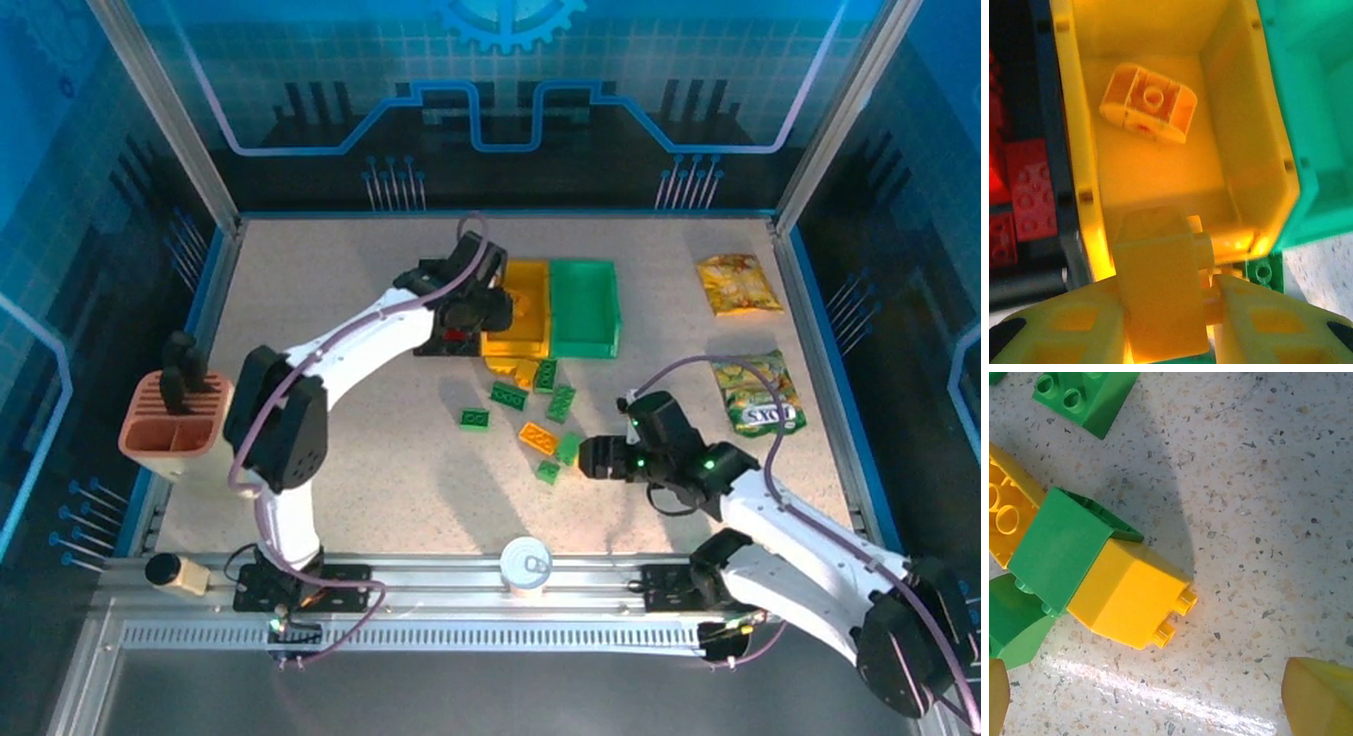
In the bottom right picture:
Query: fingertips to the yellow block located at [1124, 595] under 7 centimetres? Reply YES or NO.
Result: YES.
